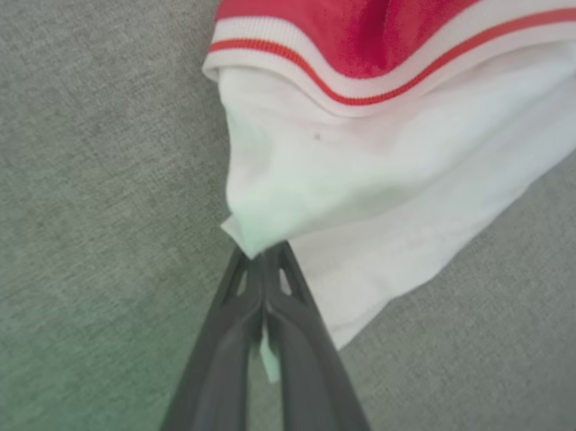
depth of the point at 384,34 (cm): 12.5
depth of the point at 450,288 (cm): 13.5
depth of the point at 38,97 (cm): 10.1
